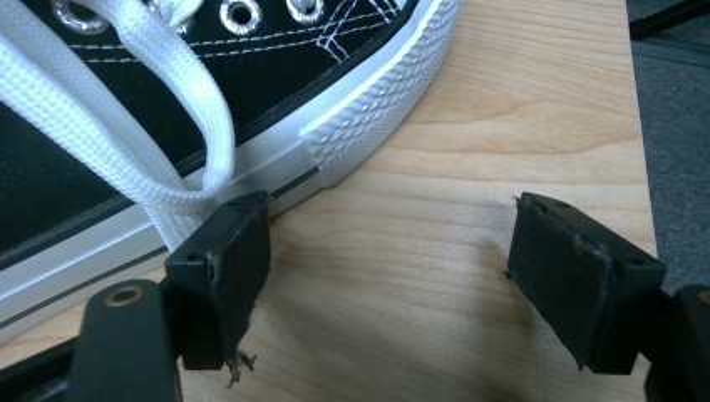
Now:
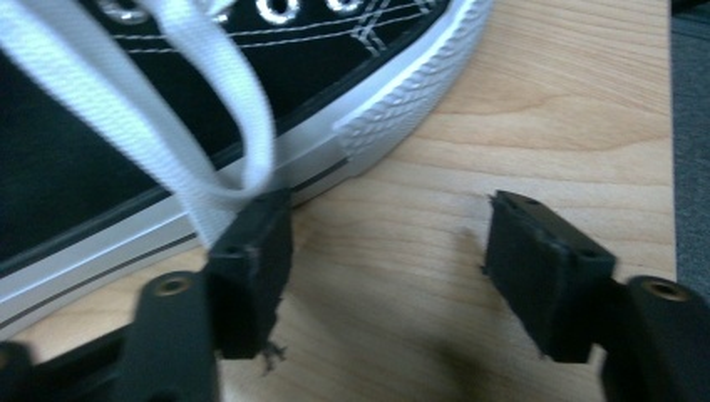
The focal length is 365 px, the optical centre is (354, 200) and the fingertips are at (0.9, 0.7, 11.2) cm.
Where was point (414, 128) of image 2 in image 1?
[386, 137]
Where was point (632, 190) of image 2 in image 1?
[607, 189]
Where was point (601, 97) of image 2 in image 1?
[571, 102]
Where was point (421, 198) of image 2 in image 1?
[397, 207]
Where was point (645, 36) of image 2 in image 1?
[608, 45]
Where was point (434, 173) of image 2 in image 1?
[409, 181]
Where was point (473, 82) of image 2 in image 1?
[444, 93]
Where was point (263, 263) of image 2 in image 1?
[228, 269]
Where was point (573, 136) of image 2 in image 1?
[546, 140]
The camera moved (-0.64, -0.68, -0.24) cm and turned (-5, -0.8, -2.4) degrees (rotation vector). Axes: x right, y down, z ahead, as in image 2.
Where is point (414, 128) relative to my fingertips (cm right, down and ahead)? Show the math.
In image 1: (386, 137)
Lens distortion: small
Corrected for the turn = (386, 137) rotated by (5, 0.8, 2.4) degrees = (395, 105)
Parallax in y = 105 − 128 = -23 px
Pixels from centre = 105 − 200 = -95 px
Depth = (focal length × move down − pixels from centre × move ahead) / parallax = (365 × (-0.68) − (-95) × (-0.24)) / (-23) = (-248.2 − 22.8) / (-23) = -271 / (-23) = 11.8 cm
Right of the camera = (x − centre x) × depth / focal length = (414 − 354) × 11.8 / 365 = 1.9 cm
Down from the camera = (y − centre y) × depth / focal length = (128 − 200) × 11.8 / 365 = -2.3 cm
From the fingertips = (right, down, depth) − fingertips = (1.9, -2.3, 11.8) − (0.9, 0.7, 11.2) = (1.0, -3.0, 0.6) cm
Would closing now pinch that exact spot? no
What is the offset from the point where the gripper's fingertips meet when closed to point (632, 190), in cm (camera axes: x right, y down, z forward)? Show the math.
In image 1: (607, 189)
Lens distortion: small
Corrected for the turn = (607, 189) rotated by (5, 0.8, 2.4) degrees = (617, 168)
Parallax in y = 168 − 190 = -22 px
Pixels from centre = 168 − 200 = -32 px
Depth = (focal length × move down − pixels from centre × move ahead) / parallax = (365 × (-0.68) − (-32) × (-0.24)) / (-22) = (-248.2 − 7.68) / (-22) = -255.88 / (-22) = 11.6 cm
Right of the camera = (x − centre x) × depth / focal length = (632 − 354) × 11.6 / 365 = 8.8 cm
Down from the camera = (y − centre y) × depth / focal length = (190 − 200) × 11.6 / 365 = -0.3 cm
From the fingertips = (right, down, depth) − fingertips = (8.8, -0.3, 11.6) − (0.9, 0.7, 11.2) = (7.9, -1.0, 0.4) cm
Would closing now pinch that exact spot? no
